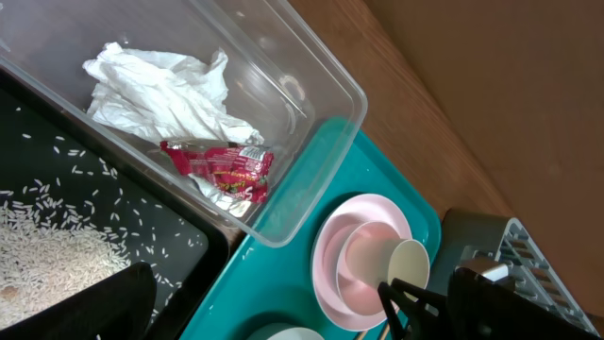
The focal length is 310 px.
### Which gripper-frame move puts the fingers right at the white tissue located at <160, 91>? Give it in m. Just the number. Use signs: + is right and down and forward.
[-0.127, -0.016, 0.205]

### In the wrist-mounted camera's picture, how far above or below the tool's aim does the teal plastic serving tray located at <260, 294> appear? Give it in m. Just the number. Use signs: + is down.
0.218

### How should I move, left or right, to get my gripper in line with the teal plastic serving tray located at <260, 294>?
left

